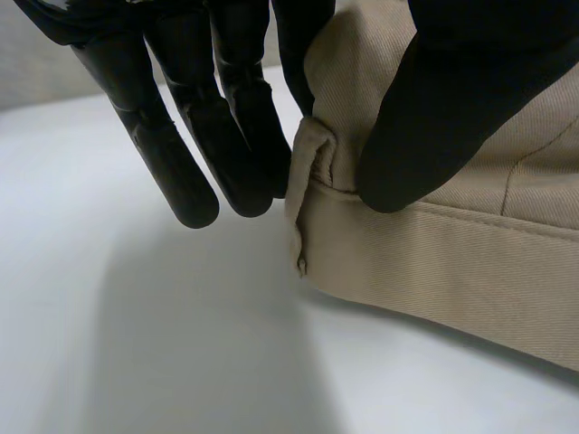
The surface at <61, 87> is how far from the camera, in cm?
Roughly 49.9 cm
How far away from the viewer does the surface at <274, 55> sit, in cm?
Roughly 53.9 cm
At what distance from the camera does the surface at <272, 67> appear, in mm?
Roughly 544 mm
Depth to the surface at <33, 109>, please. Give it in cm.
Roughly 46.3 cm
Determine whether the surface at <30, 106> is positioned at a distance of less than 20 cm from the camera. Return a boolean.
False
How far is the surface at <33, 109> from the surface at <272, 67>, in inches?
Roughly 13.1 in
